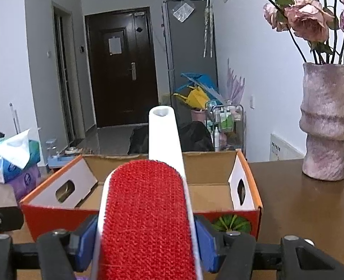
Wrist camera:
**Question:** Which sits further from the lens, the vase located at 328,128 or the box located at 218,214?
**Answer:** vase

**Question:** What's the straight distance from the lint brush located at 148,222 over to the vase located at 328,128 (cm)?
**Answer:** 47.5

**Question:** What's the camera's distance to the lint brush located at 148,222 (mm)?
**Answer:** 121

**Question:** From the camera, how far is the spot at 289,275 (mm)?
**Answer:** 64

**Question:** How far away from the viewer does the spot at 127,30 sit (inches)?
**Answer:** 174.3

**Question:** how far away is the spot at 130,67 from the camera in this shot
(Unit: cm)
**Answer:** 460.5

